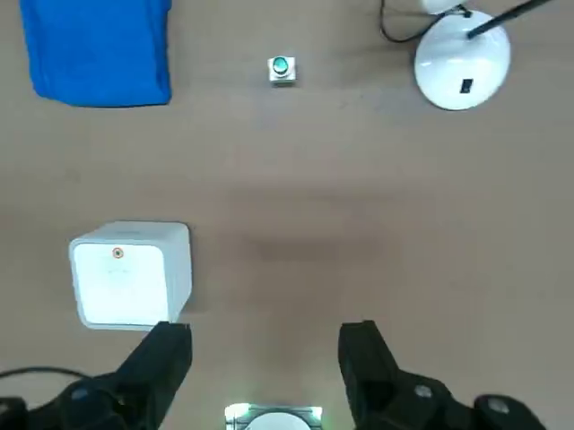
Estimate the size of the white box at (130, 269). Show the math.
Physical span ≈ 17.4 cm
Edge pixels: (130, 221), (130, 329)
Apparent span = 329 - 221 = 108 px
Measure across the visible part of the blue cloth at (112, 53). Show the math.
Physical span ≈ 20.3 cm
Edge pixels: (29, 53), (166, 53)
Apparent span = 166 - 29 = 137 px
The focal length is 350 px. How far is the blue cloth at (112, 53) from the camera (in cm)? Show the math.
Depth = focal length * physical span / apparent span = 350 * 20.3 / 137 = 51.9 cm
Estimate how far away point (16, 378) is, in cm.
70.6
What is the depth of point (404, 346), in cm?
66.0
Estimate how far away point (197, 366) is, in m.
0.686
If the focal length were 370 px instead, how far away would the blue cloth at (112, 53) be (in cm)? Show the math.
Depth = focal length * physical span / apparent span = 370 * 20.3 / 137 = 54.8 cm
